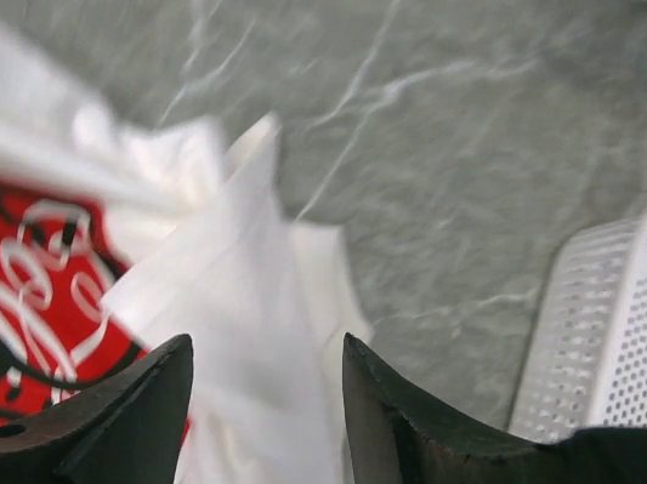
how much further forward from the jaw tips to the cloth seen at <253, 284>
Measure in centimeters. 8.1 cm
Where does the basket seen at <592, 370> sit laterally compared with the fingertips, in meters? 0.211 m right
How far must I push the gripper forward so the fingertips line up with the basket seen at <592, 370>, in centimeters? 8.0 cm
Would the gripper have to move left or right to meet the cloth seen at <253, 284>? Left
